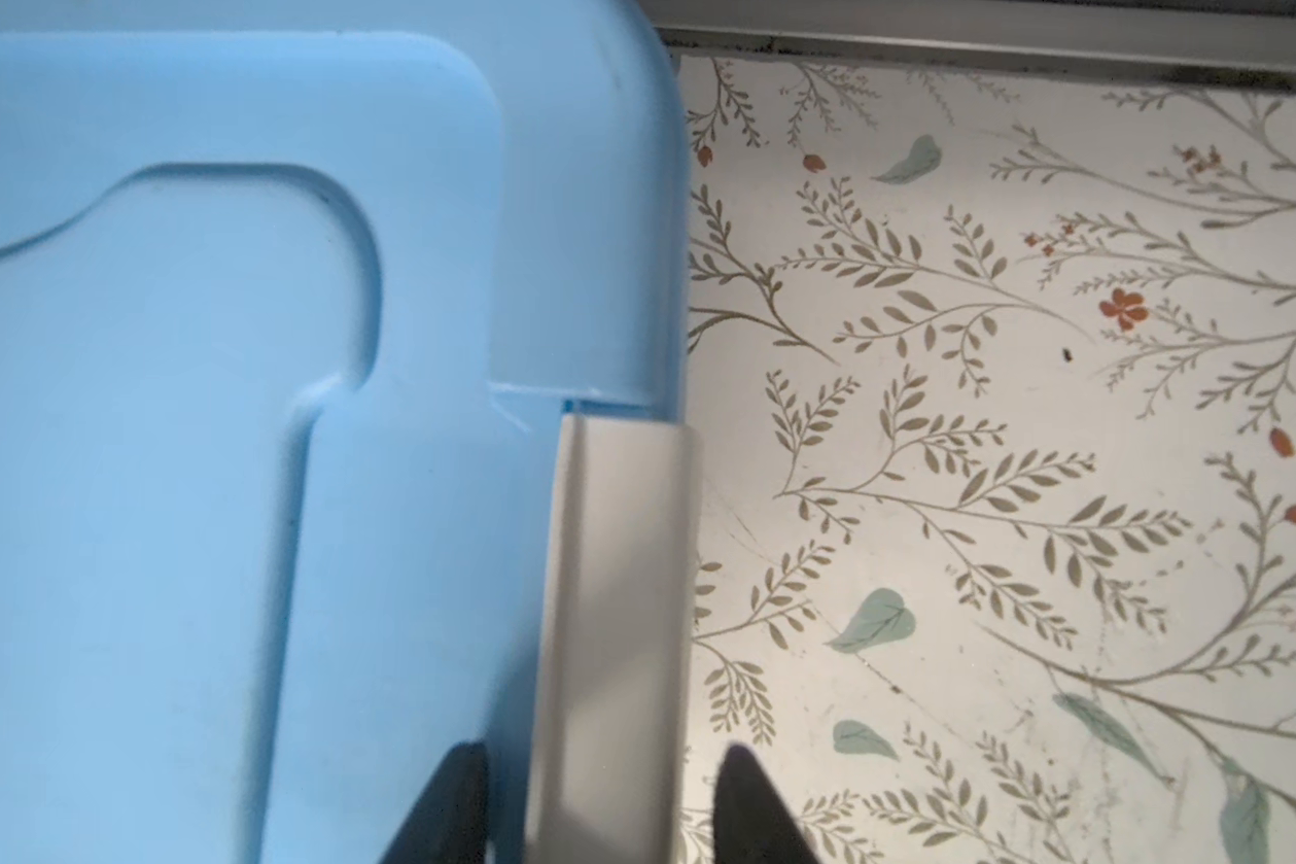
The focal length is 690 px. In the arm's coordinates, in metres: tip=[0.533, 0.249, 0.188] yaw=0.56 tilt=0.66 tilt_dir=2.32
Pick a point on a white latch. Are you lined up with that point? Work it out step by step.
White latch: at (603, 588)
Going straight down, the gripper lands at: (595, 783)
Gap right in the picture: about 0.003 m
Gap up in the picture: about 0.025 m
Picture right, in the arm's axes = (cos(yaw), sin(yaw)) = (cos(0.56), sin(0.56)) = (0.847, 0.531)
Picture up, in the arm's axes = (-sin(yaw), cos(yaw)) = (-0.531, 0.847)
Move = gap right * picture right + gap up * picture up = 0.003 * (0.847, 0.531) + 0.025 * (-0.531, 0.847) = (-0.011, 0.023) m
New position = tip + move = (0.533, 0.249) + (-0.011, 0.023) = (0.522, 0.272) m
Distance to move = sqrt((-0.011)^2 + 0.023^2) = 0.025 m
Lined up (within 0.02 m)? 0.025 >= 0.02, so no
